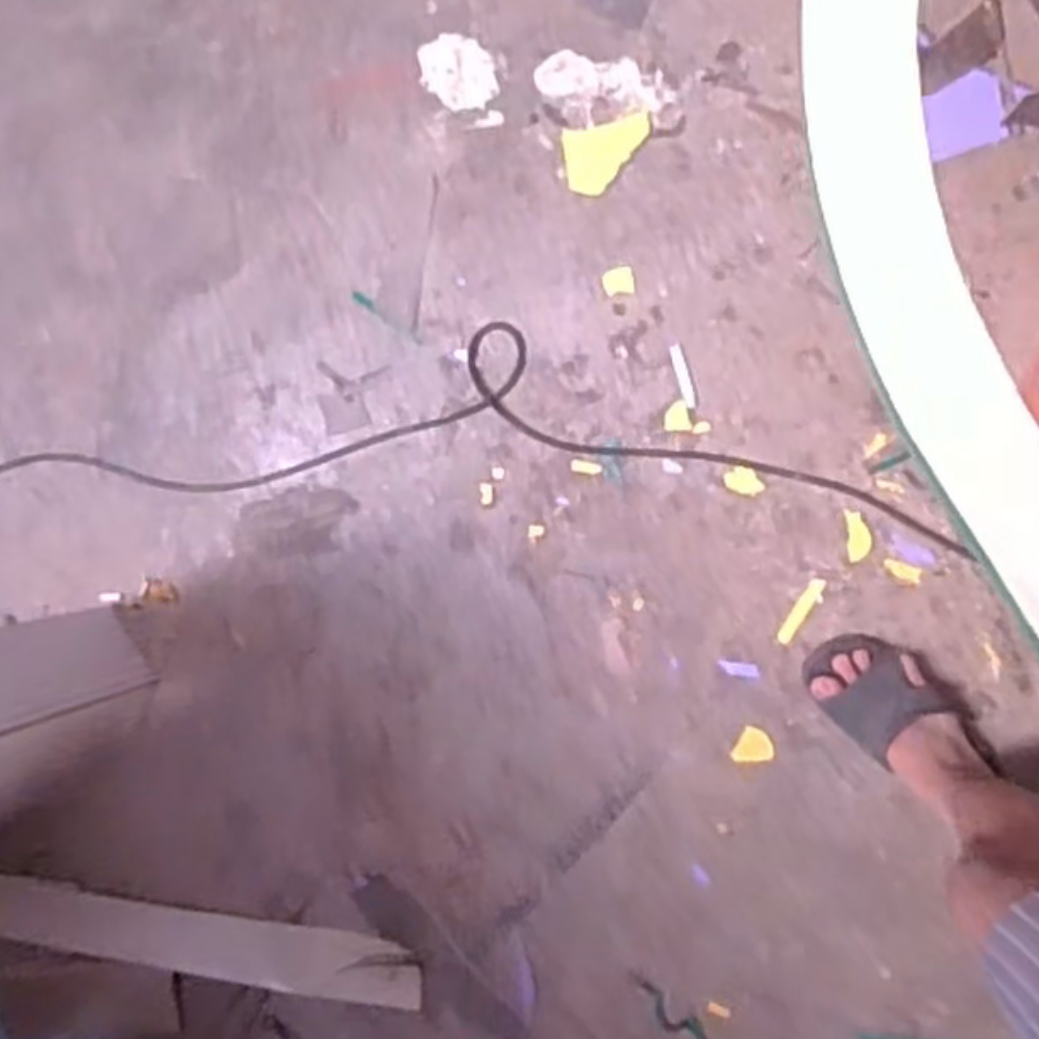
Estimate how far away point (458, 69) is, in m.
1.338
